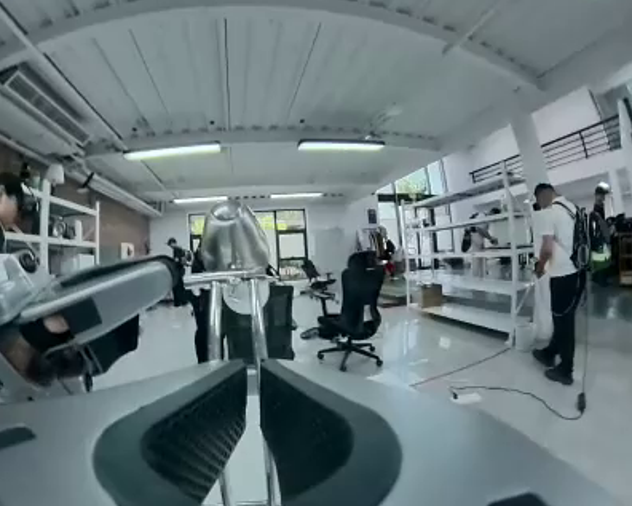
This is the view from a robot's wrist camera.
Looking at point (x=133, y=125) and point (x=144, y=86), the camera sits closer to point (x=144, y=86).
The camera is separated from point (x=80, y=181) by 2.3 m.
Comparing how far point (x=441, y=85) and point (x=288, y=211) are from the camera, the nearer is point (x=441, y=85).
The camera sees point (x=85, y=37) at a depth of 0.8 m.
